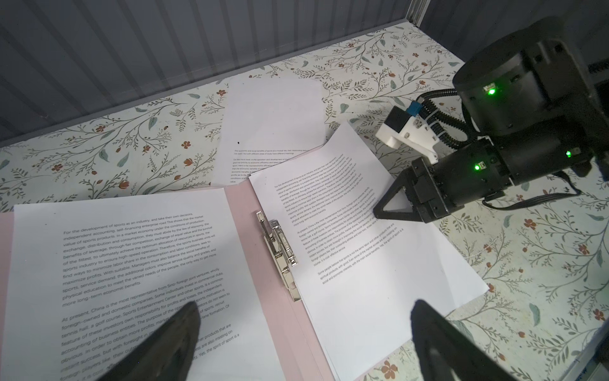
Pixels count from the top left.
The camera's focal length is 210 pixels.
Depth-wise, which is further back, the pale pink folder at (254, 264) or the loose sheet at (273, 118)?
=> The loose sheet.
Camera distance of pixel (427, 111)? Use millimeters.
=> About 275 mm.
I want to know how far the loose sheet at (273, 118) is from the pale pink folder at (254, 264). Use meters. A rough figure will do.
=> About 0.28 m.
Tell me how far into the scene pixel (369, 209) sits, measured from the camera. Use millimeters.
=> About 356 mm.
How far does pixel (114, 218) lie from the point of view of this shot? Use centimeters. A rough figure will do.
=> About 26 cm.
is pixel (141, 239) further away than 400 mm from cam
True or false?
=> False.
